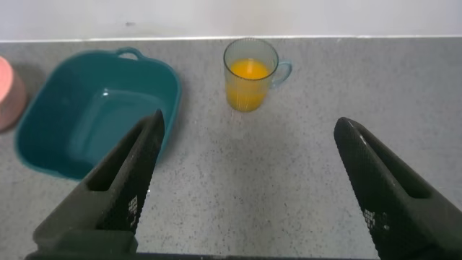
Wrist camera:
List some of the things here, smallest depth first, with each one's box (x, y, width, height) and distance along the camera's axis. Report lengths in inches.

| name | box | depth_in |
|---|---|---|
| glass mug | [224, 38, 68, 74] | 15.6 |
| teal plastic basin | [15, 48, 166, 131] | 16.7 |

